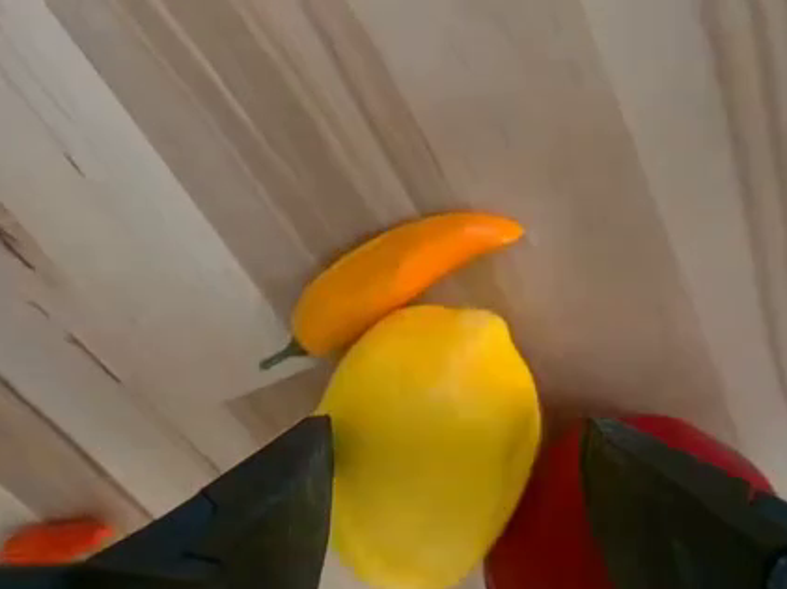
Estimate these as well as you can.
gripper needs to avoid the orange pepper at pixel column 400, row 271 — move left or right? Right.
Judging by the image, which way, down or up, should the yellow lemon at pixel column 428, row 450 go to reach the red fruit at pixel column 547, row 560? Down.
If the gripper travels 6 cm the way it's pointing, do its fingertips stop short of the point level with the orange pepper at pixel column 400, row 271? No.
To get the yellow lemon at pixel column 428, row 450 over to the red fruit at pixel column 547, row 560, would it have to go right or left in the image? Right.
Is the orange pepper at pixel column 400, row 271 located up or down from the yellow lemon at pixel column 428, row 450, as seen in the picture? Up.
